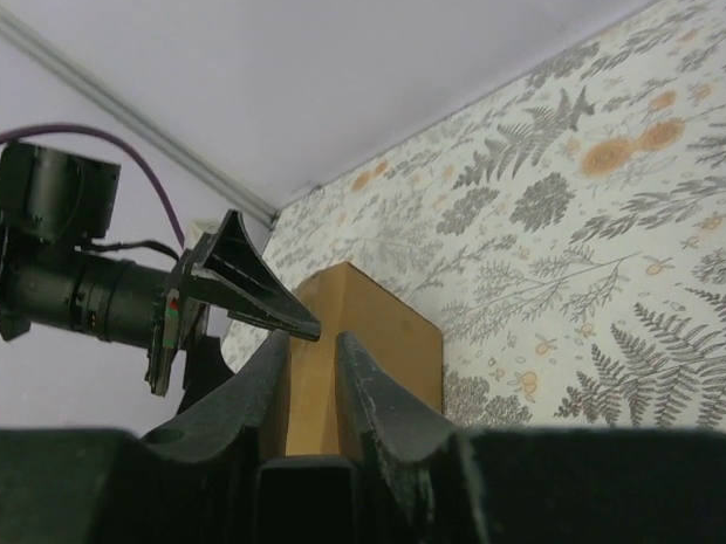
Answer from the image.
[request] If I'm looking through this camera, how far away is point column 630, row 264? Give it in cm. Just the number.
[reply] 36.3
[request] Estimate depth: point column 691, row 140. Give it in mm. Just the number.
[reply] 386
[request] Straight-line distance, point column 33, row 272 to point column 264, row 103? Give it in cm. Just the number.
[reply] 54.5
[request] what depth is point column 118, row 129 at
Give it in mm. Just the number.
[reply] 866
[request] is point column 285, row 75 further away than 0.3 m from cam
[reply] Yes
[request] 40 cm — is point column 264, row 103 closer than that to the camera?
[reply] No
